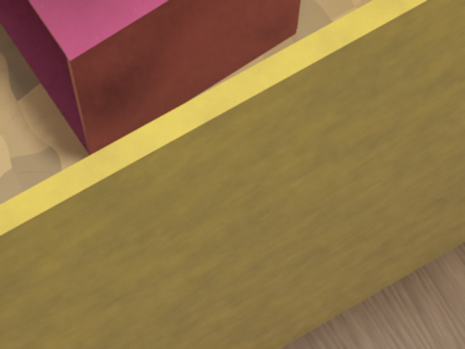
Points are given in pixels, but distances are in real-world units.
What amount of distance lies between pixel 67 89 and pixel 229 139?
43.2 centimetres

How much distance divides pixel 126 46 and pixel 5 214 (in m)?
0.300

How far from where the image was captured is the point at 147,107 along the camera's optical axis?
66.52 inches

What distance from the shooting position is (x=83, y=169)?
4.150ft

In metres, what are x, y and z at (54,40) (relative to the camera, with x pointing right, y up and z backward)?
(-0.177, 0.133, -1.759)

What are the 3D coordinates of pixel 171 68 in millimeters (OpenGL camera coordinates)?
(-57, 98, -1631)

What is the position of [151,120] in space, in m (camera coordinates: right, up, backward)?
(-0.079, 0.053, -1.730)

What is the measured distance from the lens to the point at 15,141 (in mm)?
1735

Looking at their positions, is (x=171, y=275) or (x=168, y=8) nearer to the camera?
(x=168, y=8)

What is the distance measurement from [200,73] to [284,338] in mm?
707

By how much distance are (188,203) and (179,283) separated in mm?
259

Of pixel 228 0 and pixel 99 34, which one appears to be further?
pixel 228 0

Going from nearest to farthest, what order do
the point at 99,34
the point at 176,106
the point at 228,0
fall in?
the point at 99,34 < the point at 228,0 < the point at 176,106

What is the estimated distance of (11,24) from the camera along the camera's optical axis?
5.785 feet

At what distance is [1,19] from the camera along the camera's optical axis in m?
1.764

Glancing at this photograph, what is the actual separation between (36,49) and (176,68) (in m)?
0.185

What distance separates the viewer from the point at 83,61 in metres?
1.479

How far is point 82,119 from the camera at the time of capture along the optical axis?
1.612m

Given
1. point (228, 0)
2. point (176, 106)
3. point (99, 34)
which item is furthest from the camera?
point (176, 106)

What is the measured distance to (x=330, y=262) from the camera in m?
2.021

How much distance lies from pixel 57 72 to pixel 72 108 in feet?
0.135

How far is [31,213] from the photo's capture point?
1255 mm
